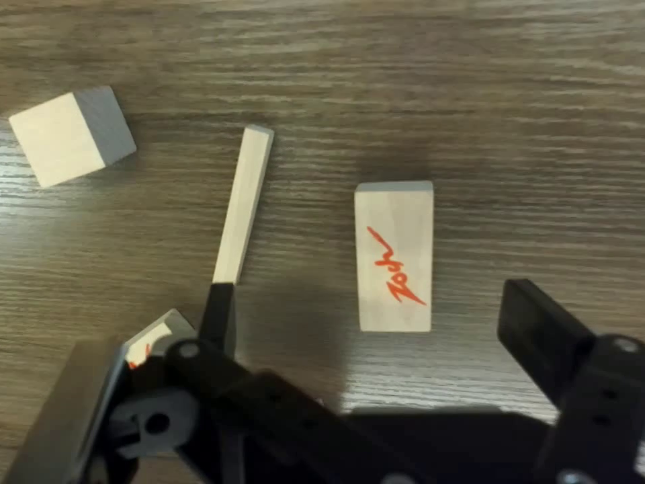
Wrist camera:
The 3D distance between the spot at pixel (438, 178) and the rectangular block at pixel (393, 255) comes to 35 millimetres.
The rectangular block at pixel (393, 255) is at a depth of 187 millimetres.
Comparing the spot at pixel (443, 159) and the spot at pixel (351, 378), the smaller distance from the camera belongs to the spot at pixel (443, 159).
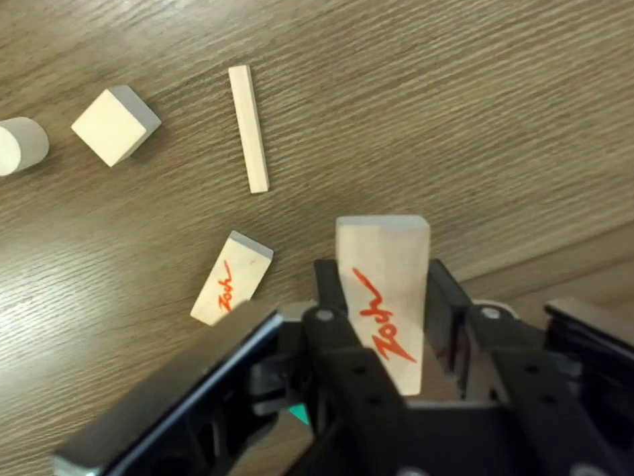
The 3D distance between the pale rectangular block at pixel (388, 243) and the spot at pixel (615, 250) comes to 201 millimetres.
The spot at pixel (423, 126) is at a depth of 274 millimetres.
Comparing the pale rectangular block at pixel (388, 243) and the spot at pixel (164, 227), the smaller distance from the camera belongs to the pale rectangular block at pixel (388, 243).
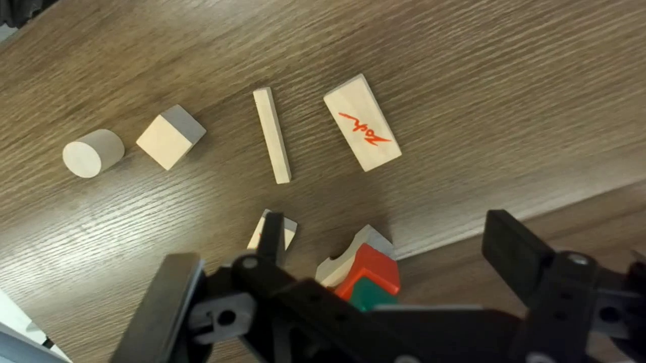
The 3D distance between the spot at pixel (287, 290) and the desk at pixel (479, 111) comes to 203 millimetres.
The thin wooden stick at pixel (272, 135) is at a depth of 260 millimetres.
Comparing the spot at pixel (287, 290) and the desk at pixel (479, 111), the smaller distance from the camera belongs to the spot at pixel (287, 290).
